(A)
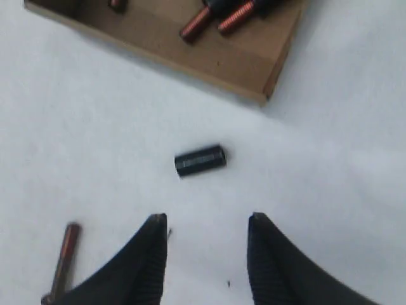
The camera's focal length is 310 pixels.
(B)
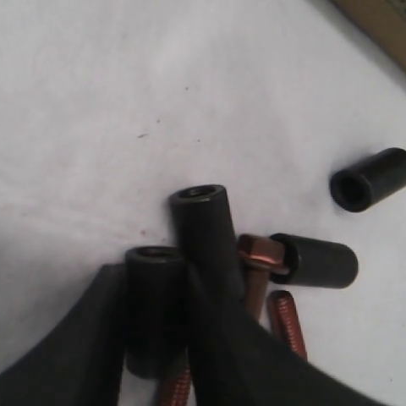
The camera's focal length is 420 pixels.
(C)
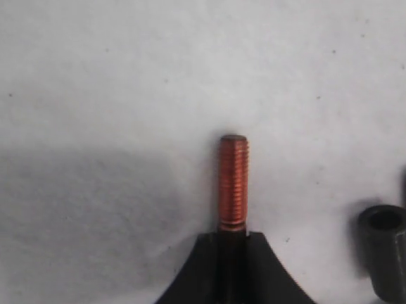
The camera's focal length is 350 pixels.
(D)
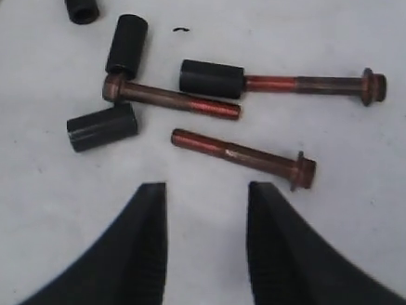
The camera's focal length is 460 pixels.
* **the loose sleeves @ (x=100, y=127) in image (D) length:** 3 centimeters
